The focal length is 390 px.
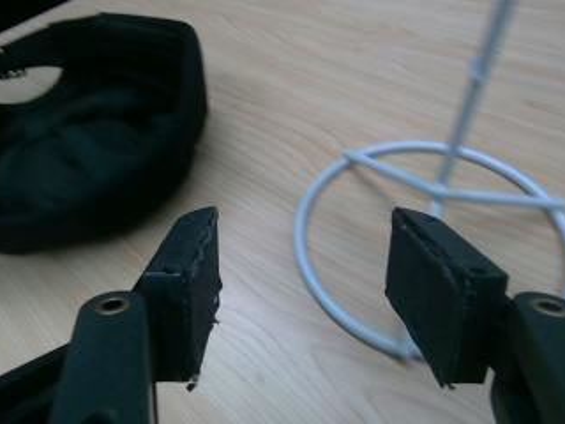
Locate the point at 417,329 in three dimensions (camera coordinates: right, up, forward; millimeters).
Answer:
(30, -26, 87)

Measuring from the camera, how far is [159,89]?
0.913ft

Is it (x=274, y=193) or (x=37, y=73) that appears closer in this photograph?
(x=274, y=193)

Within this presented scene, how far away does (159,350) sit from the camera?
71 mm

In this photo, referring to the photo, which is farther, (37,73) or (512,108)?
(37,73)

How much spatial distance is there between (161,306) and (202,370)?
113 millimetres

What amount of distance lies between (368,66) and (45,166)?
0.24 meters

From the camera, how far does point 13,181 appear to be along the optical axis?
221 mm

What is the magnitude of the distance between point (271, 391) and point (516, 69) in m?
0.28

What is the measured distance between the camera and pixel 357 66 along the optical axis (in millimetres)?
310

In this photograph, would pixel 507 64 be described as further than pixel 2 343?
Yes

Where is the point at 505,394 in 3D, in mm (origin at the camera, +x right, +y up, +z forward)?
(38, -31, 66)

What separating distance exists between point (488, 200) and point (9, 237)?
24.7 centimetres

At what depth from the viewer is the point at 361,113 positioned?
27.0 centimetres

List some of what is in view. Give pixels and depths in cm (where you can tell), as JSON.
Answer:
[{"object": "base ring", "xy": [438, 188]}, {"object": "cap", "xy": [57, 151], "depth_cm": 22.7}]

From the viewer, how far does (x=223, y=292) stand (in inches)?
7.53

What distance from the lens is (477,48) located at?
309 millimetres

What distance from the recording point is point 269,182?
0.777 feet
